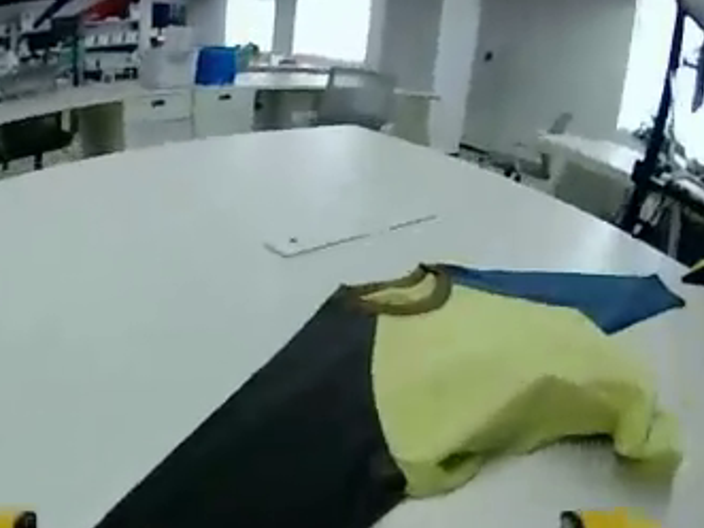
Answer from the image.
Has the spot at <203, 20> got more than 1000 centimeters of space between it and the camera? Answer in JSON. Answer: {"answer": false}
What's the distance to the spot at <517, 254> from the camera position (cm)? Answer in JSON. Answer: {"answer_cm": 62.1}
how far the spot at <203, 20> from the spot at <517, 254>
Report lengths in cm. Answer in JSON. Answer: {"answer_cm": 797.2}
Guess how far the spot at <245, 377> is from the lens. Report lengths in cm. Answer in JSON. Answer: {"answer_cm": 32.1}
